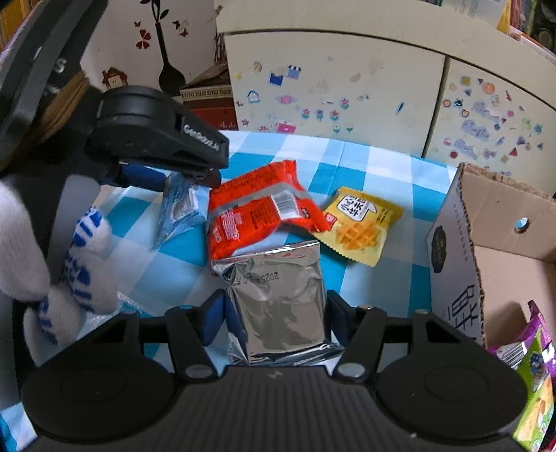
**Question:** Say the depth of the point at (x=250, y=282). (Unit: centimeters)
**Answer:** 12.3 centimeters

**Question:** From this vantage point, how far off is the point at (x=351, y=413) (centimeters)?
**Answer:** 4.1 centimeters

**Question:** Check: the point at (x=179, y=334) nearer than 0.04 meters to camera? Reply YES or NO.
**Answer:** NO

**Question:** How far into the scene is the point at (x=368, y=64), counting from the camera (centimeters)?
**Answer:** 22.8 centimeters

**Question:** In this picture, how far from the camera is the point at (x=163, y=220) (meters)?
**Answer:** 0.196 meters

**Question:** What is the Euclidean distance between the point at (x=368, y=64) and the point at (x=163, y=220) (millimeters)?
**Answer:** 264 millimeters

